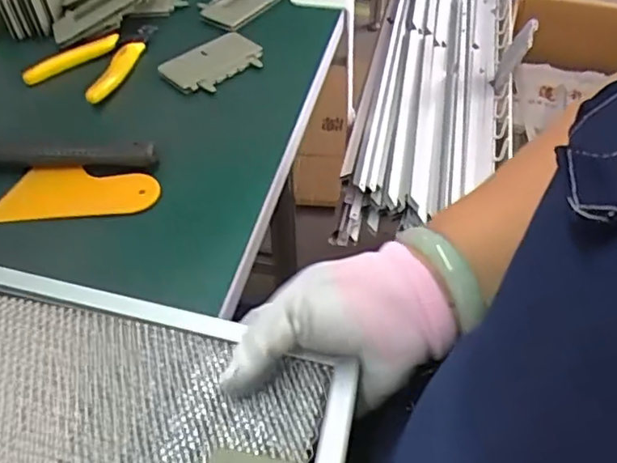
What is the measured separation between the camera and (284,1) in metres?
0.58

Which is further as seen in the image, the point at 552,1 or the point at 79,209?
the point at 552,1

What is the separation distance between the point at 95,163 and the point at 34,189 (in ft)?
0.14

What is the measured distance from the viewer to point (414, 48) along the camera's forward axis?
0.77 meters

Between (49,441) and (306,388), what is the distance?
139 millimetres

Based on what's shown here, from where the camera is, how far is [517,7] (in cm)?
95.5

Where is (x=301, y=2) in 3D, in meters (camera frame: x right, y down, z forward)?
(-0.007, -0.222, 0.580)

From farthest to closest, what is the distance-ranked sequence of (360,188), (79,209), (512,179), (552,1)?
(552,1)
(360,188)
(79,209)
(512,179)

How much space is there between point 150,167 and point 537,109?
0.74 meters

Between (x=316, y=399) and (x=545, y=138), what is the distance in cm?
19.5

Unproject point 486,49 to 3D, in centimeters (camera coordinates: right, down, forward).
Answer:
(24.8, -25.3, 83.1)

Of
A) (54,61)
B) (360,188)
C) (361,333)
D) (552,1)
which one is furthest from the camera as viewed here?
(552,1)

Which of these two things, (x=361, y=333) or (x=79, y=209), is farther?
(x=79, y=209)

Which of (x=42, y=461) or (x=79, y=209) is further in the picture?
(x=79, y=209)

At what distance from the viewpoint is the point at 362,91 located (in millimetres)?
702

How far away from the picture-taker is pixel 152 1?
0.57m

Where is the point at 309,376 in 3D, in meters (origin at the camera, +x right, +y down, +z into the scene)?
(0.001, 0.077, 0.316)

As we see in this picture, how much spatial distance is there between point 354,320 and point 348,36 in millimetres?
380

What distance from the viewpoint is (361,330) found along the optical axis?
11.75 inches

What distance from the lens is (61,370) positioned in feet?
1.11

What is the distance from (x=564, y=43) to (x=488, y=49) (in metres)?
0.25

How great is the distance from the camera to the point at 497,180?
333 mm

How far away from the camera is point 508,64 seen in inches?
29.00
